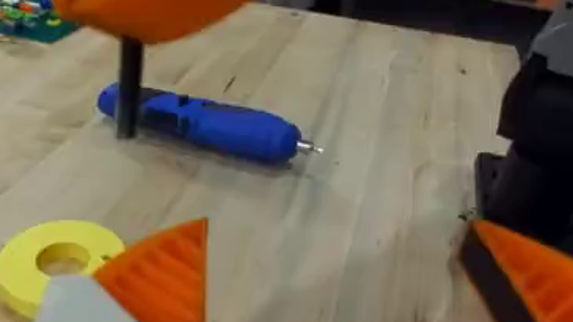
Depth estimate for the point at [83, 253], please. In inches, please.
I'd say 15.3 inches.
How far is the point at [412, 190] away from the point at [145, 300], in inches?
Roughly 16.8 inches in a straight line.
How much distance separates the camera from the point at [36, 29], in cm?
Close to 76.0 centimetres.
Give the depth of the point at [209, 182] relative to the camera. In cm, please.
Around 50.9 centimetres.
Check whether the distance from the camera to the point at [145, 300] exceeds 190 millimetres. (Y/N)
N.
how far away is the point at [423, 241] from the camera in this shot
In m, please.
0.483 metres.
